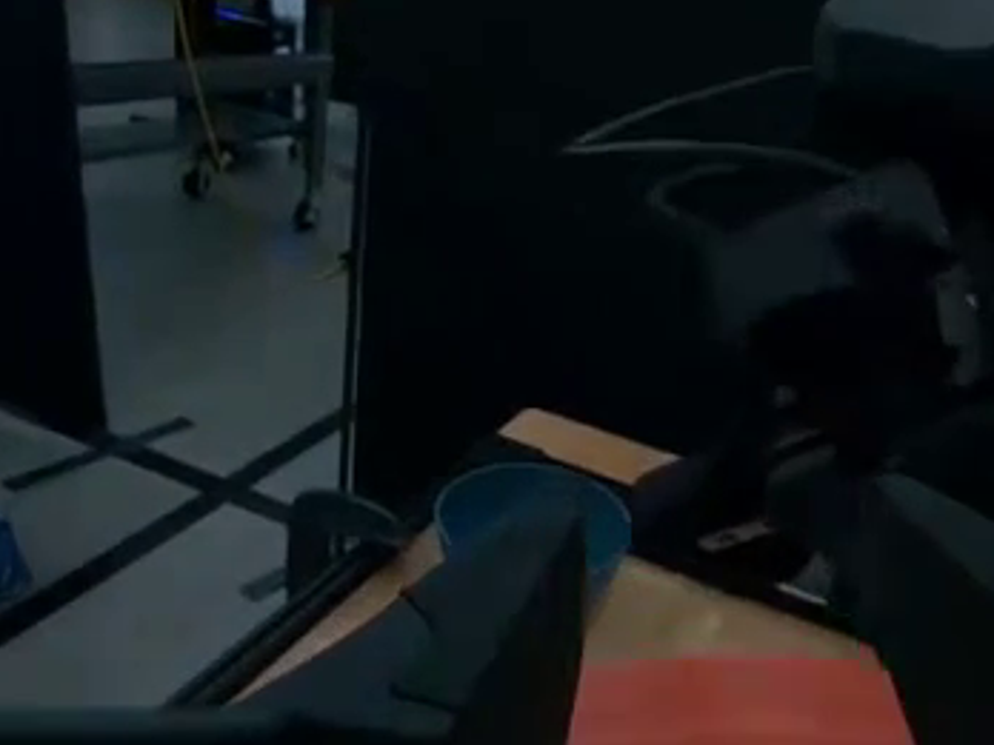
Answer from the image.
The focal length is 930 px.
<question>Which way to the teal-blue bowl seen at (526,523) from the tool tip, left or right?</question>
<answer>left</answer>
